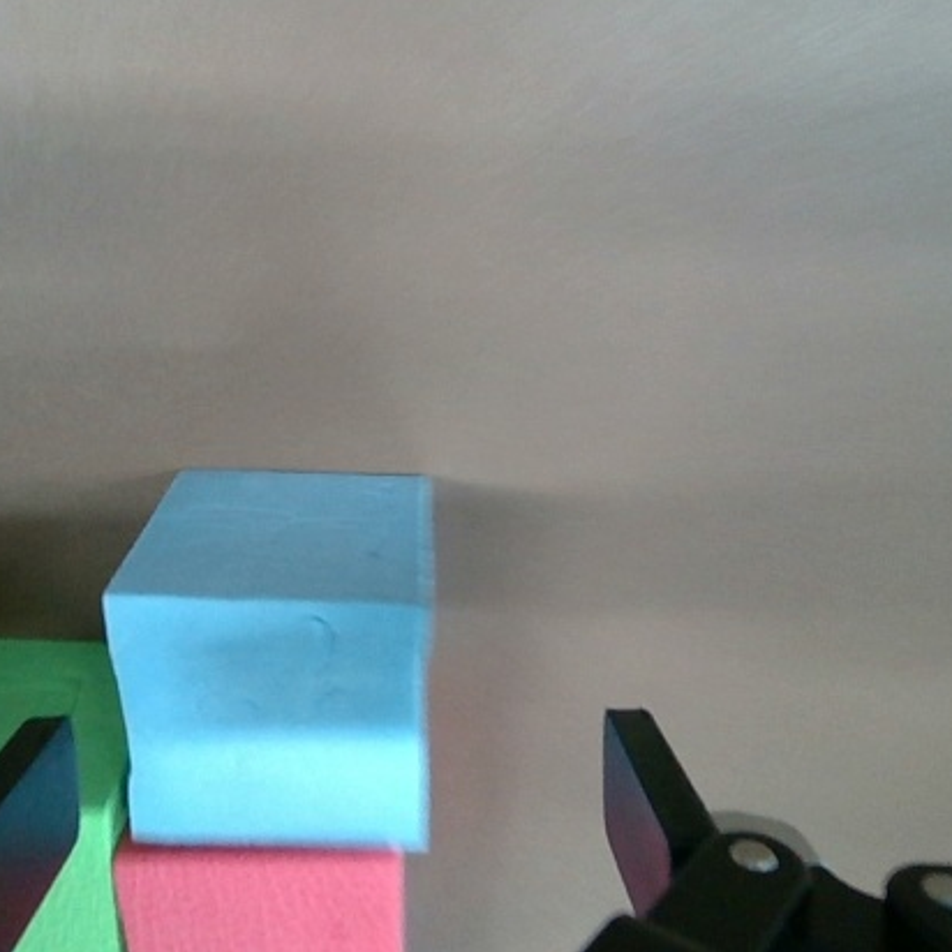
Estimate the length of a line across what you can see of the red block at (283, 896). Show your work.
True size ~ 6.1 cm
Opposite edges: (119, 896), (403, 896)
Size in pixels = 403 - 119 = 284 px
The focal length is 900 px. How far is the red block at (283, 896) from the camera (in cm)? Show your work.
Depth = focal length * true size / size in pixels = 900 * 6.1 / 284 = 19.3 cm
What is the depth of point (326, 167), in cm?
19.8
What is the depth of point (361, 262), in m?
0.203
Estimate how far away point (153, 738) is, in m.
0.177
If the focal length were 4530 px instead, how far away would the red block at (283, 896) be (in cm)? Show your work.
Depth = focal length * true size / size in pixels = 4530 * 6.1 / 284 = 97.3 cm
